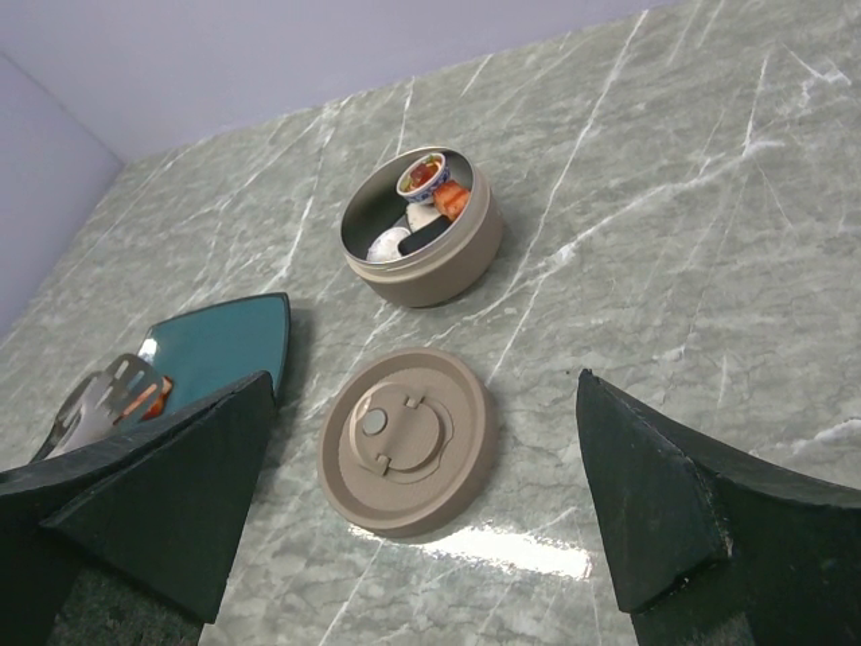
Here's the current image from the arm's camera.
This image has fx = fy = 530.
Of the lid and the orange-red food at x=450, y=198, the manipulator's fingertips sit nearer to the lid.
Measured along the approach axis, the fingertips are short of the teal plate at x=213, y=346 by 18.6 cm.
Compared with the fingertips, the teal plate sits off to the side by 18.9 cm left.
